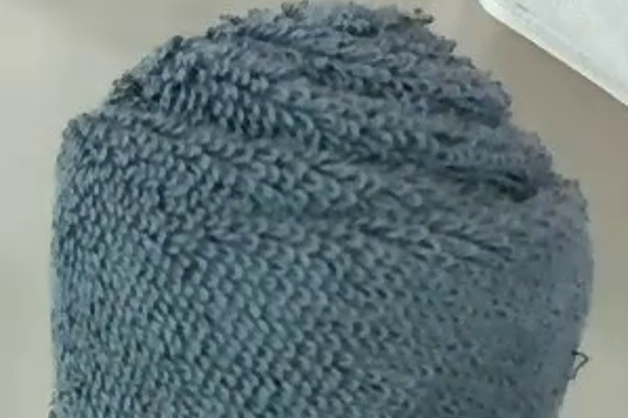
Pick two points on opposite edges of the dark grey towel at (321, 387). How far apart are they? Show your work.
Physical size ≈ 6.1 cm
Opposite edges: (56, 379), (564, 395)
Size in pixels = √((564 − 56)² + (395 − 379)²) = 508 px
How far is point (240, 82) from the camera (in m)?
0.079
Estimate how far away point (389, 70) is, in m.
0.082
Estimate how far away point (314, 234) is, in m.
0.074
